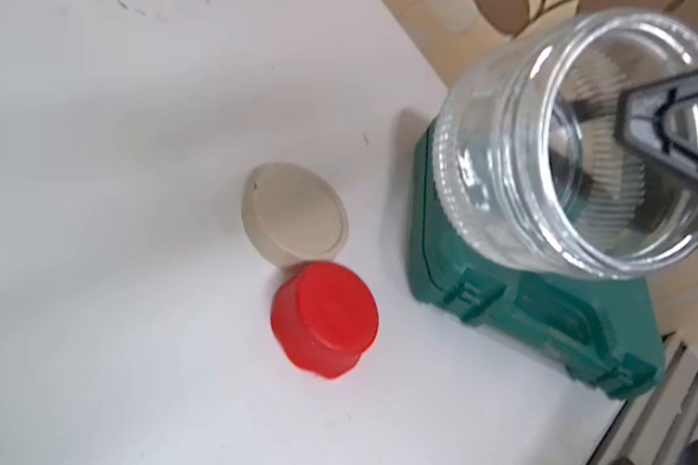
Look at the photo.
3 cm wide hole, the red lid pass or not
Nope
